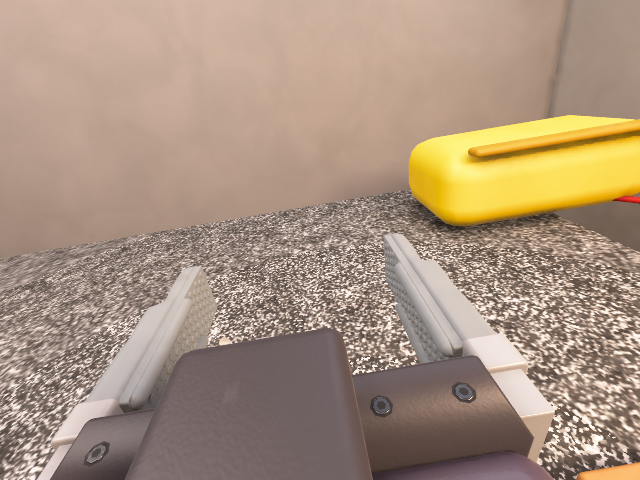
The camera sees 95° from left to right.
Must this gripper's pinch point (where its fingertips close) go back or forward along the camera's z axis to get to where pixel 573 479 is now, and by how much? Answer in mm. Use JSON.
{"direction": "forward", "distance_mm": 165}

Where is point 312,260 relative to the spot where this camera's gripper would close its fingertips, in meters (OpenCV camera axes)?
(-0.009, 0.041, 0.671)

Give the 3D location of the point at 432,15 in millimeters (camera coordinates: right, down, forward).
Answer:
(566, -1129, 1465)

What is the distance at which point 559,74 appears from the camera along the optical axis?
1.605m

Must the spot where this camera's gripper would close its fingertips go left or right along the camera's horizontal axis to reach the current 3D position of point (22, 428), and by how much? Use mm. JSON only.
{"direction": "left", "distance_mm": 480}

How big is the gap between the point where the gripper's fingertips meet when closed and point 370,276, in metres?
0.581

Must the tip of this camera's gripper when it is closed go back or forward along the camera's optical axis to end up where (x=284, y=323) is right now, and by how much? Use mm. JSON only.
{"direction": "forward", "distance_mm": 456}

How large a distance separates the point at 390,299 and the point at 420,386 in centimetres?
58.9

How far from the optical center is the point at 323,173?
1773 mm

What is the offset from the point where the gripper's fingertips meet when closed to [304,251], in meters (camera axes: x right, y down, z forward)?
(-0.035, 0.017, 0.725)

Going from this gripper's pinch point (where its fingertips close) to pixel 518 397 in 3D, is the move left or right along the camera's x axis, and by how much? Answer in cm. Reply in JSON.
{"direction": "right", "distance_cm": 5.9}

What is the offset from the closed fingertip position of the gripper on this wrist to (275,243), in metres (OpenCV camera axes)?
(-0.135, -0.006, 0.804)

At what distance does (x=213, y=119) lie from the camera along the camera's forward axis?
5.231ft

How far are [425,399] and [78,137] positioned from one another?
6.908 ft

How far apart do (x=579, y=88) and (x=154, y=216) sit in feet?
8.107

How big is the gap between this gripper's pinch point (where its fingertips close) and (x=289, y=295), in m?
0.556

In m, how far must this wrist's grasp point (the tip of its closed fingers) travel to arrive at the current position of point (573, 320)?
0.590

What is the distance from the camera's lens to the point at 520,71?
5.281ft

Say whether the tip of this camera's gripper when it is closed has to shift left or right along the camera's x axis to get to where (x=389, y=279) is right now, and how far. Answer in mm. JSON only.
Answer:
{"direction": "right", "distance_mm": 49}

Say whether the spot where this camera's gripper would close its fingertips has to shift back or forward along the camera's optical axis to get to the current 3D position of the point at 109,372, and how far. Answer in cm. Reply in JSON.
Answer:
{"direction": "back", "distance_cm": 6.3}
